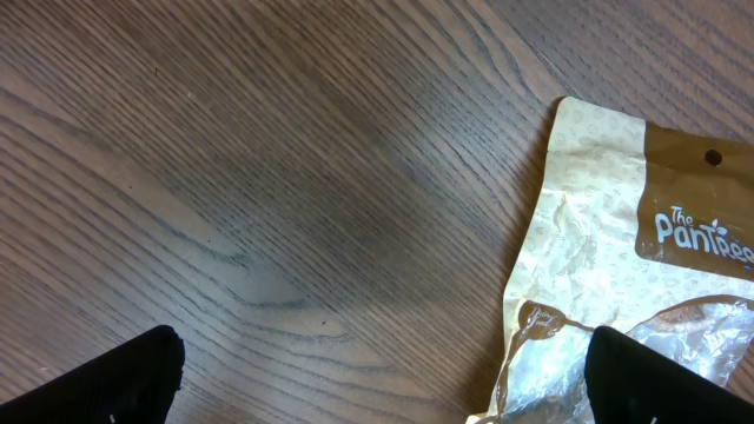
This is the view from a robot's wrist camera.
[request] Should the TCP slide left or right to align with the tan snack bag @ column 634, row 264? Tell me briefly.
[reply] Right!
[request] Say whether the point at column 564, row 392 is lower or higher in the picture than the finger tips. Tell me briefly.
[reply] In the picture, the point at column 564, row 392 appears lower than the finger tips.
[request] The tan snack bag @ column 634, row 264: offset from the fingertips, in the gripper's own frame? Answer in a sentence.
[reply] Move the gripper 13.4 cm to the right, 3.9 cm down and 9.6 cm forward.
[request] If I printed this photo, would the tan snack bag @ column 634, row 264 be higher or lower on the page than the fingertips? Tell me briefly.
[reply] The tan snack bag @ column 634, row 264 is higher in the photo.
